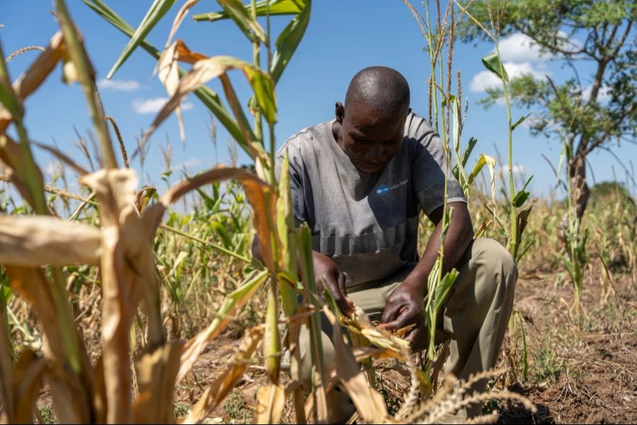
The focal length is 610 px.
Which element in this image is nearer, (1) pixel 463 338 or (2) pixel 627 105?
(1) pixel 463 338

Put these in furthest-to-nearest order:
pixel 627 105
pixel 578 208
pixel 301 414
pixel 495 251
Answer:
1. pixel 627 105
2. pixel 578 208
3. pixel 495 251
4. pixel 301 414

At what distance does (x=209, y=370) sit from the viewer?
308cm

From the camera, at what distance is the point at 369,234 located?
228 cm

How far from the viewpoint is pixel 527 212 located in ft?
7.16

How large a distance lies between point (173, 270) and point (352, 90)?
1.23m

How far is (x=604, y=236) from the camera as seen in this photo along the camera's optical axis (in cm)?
462

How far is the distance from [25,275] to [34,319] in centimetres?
218

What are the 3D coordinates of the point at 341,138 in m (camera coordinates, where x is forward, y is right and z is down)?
(2.36, 0.09, -0.29)

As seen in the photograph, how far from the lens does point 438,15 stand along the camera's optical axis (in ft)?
5.33

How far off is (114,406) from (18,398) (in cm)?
18

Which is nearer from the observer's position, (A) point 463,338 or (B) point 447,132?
(B) point 447,132

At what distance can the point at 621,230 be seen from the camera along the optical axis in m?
5.05

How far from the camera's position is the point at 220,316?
121 centimetres

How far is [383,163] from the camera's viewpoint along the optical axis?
2162 mm

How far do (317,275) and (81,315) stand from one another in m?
1.24

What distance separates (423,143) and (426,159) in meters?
0.09

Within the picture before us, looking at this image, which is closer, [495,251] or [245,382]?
[495,251]

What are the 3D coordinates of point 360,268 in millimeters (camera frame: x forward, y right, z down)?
(2334, 162, 213)

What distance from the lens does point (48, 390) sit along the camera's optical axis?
275 cm

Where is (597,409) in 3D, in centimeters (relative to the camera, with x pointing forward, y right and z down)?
(204, 94, 66)

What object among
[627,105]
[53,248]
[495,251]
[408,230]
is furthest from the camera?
[627,105]

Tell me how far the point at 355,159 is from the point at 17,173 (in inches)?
53.4
